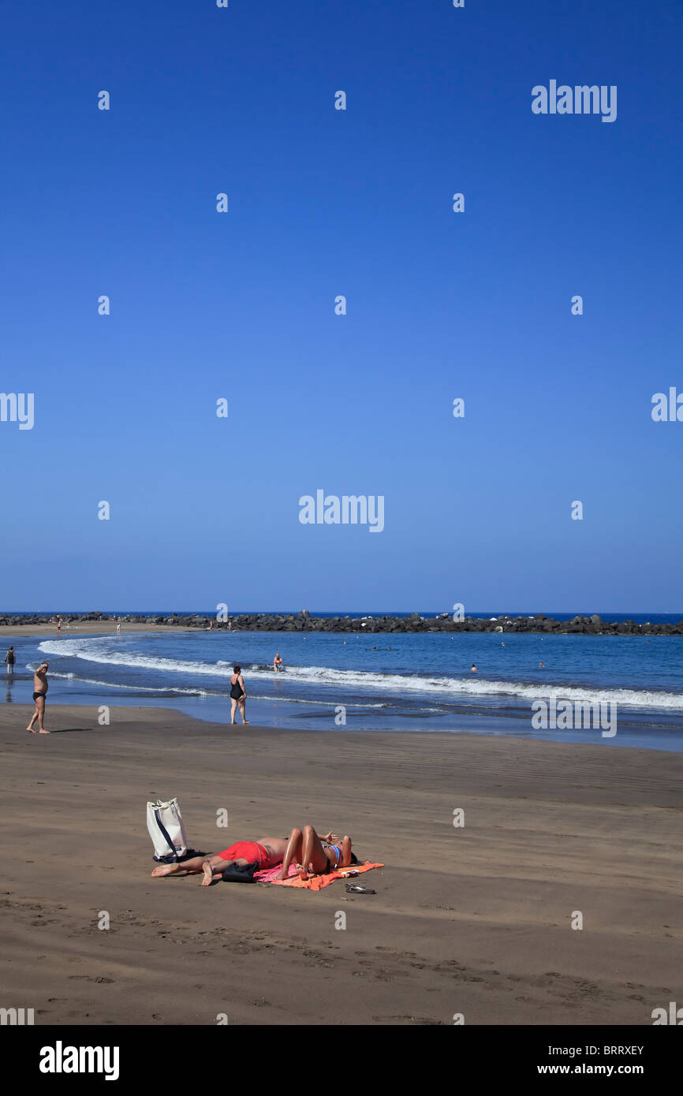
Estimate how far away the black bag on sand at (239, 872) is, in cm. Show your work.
Endpoints: (222, 872), (256, 872)
True span ~ 32.9 cm
Span in the image = 256 - 222 = 34 px
Focal length ~ 820 px
Distance = focal length * true span / span in the image = 820 * 32.9 / 34 = 793.5 cm
